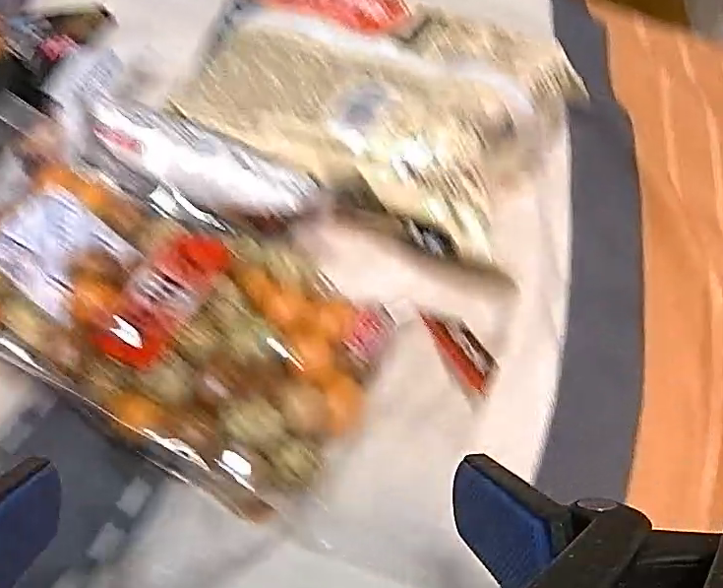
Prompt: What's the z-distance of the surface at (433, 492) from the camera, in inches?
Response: 9.1 in

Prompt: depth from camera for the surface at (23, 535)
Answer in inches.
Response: 4.2 in

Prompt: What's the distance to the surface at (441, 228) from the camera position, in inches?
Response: 10.5 in

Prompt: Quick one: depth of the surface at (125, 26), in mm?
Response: 378 mm

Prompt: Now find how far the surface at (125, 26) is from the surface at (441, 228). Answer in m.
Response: 0.232 m

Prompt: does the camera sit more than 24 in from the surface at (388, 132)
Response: no

